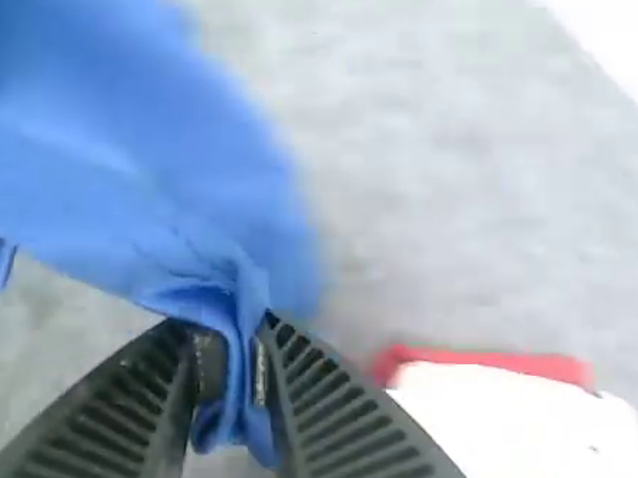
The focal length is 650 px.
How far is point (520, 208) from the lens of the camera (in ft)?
1.269

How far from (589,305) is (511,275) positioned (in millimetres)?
64

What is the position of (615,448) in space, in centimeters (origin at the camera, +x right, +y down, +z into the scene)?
(12.9, 9.1, 29.5)

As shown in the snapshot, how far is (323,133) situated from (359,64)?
0.158ft

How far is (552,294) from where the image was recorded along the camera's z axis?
0.387 m

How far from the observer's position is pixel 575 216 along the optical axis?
0.411m

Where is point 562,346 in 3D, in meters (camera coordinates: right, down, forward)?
(0.139, 0.061, 0.384)

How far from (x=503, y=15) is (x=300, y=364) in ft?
1.160

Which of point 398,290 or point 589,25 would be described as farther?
point 589,25

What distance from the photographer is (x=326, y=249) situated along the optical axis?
1.020ft

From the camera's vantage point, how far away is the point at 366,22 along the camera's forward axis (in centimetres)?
34.9

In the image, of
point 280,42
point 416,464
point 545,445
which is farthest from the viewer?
point 280,42

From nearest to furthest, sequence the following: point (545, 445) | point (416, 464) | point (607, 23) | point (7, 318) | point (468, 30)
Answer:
point (416, 464) → point (7, 318) → point (545, 445) → point (468, 30) → point (607, 23)

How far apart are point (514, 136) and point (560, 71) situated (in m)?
0.070

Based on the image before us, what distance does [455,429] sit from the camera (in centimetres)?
24.1

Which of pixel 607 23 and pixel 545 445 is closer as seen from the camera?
pixel 545 445

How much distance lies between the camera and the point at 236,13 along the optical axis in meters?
0.307

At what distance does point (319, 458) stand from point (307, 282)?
0.680ft

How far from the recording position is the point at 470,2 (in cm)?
39.4

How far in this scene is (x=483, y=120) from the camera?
38.3 cm

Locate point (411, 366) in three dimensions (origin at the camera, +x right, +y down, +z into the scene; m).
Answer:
(0.036, 0.049, 0.256)

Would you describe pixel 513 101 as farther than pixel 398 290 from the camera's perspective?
Yes

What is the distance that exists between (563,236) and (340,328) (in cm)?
17.2
